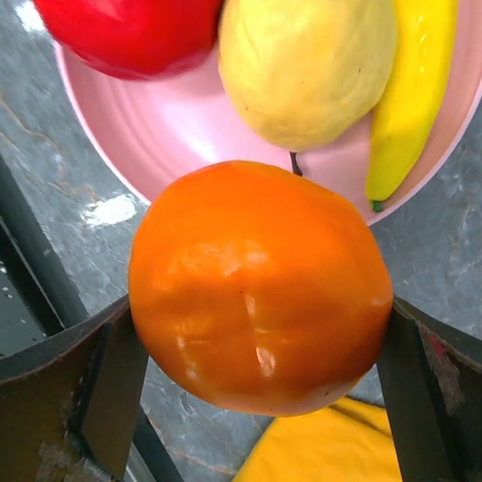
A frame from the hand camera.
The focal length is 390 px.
**Question:** To keep a tool well away from the yellow fruit at (305, 64), on which side of the red apple at (130, 39) should it wait, right or left in the image?
**Answer:** left

**Question:** If the pink plate at (156, 131) were pushed sideways toward the image's nearest edge, would it go left or right?
**Answer:** left

**Question:** In the camera image, which way does the gripper travel when it goes straight from the red apple at (130, 39) over to the yellow fruit at (305, 64): left or right?
**Answer:** right

